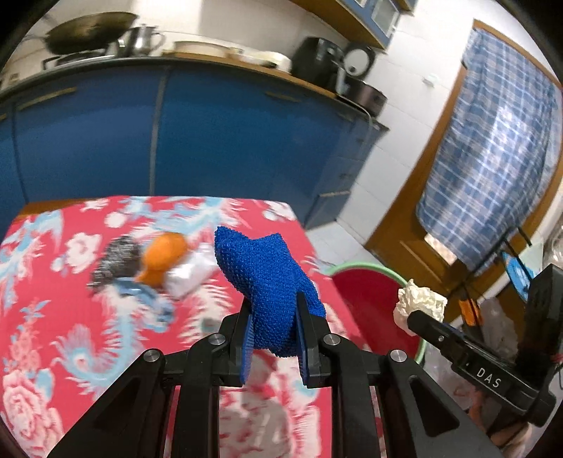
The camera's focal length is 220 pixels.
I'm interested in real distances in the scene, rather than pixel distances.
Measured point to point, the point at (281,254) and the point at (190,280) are 14 centimeters apart.
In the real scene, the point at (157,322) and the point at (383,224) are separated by 140 centimeters, point to point.
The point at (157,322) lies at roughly 19 centimeters from the camera.
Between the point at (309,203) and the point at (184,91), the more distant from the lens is the point at (309,203).
